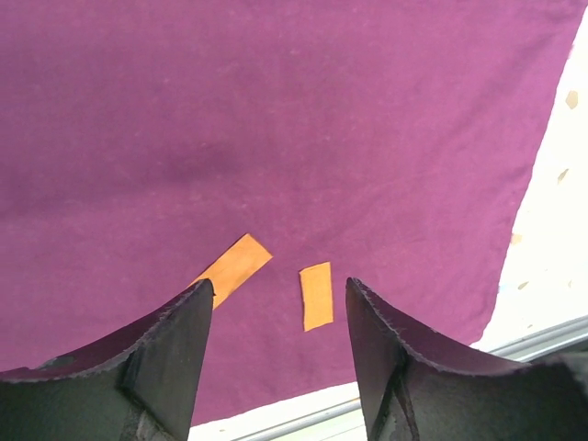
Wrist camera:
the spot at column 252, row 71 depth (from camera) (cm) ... 19.3
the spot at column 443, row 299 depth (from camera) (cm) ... 33.1
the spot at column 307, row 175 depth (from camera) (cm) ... 23.0
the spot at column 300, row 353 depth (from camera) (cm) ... 29.5
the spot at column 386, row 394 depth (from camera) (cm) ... 8.7
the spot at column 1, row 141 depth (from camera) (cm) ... 16.6
